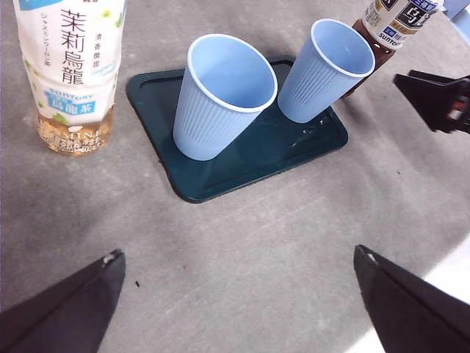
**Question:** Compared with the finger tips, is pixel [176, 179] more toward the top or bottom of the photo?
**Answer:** Top

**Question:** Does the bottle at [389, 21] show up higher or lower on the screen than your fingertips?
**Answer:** Higher

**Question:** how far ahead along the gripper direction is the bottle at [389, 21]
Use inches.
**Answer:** 13.1

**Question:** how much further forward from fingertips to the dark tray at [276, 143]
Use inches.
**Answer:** 11.8

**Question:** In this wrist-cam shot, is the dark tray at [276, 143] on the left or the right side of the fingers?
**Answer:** right

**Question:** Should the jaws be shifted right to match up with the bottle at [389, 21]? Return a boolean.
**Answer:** True

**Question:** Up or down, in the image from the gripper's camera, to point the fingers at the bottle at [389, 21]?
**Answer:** up

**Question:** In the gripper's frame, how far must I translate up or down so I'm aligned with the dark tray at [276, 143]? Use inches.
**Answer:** 1.4 down

